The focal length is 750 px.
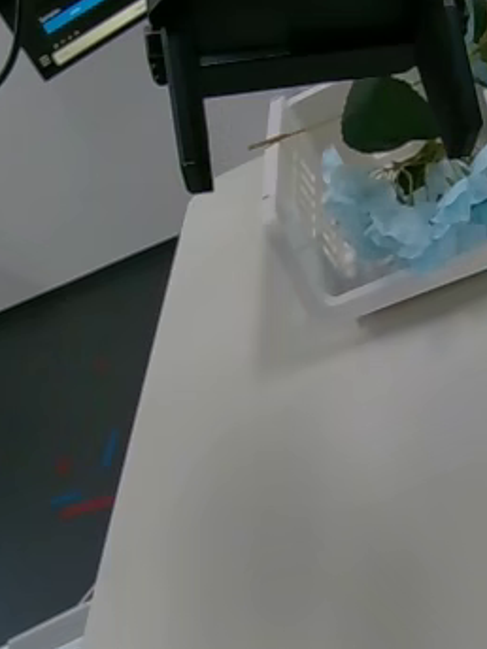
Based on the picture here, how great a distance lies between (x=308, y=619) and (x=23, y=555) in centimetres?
162.7

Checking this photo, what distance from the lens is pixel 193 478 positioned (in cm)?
59.9

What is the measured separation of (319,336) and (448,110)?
0.373m

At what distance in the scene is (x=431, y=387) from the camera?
0.536m

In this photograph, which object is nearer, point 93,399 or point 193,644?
point 193,644

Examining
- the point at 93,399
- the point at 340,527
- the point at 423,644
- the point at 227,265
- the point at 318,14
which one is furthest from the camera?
the point at 93,399

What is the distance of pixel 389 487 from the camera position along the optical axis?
0.485 metres

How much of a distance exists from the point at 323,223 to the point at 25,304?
8.460 feet

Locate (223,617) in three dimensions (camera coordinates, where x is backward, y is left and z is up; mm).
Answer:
(-475, 13, -194)

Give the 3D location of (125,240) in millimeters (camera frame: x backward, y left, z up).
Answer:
(-2870, 432, 305)

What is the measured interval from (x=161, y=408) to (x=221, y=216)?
1.064 feet

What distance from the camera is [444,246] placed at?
576 mm

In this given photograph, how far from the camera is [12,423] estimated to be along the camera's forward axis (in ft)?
8.000

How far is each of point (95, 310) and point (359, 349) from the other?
2222 millimetres

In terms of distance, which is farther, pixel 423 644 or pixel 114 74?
pixel 114 74

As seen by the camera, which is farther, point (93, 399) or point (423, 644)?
point (93, 399)

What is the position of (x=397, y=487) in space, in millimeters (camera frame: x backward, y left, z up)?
(-481, -103, -109)

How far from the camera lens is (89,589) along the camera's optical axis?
1667 millimetres

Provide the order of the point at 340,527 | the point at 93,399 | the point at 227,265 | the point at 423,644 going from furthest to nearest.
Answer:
1. the point at 93,399
2. the point at 227,265
3. the point at 340,527
4. the point at 423,644

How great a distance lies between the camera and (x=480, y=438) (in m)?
0.476

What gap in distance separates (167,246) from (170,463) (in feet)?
7.378

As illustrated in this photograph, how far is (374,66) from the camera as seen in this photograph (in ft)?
1.030

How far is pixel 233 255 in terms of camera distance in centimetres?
84.7
